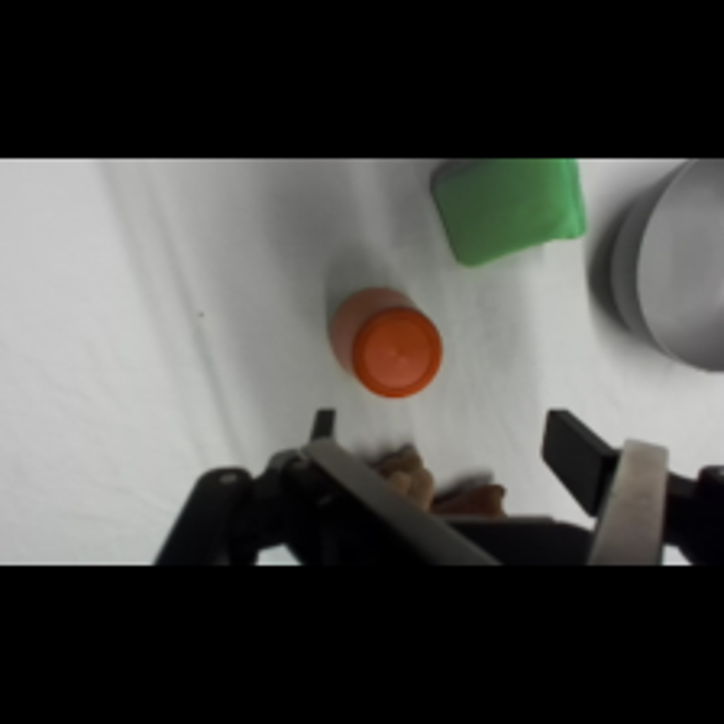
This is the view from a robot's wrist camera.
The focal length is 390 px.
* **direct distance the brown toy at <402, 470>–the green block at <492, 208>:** 0.221 m
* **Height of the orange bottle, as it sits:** 0.094 m
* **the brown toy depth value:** 0.337 m
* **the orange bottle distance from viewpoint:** 0.245 m
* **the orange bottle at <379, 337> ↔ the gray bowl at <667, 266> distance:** 0.288 m
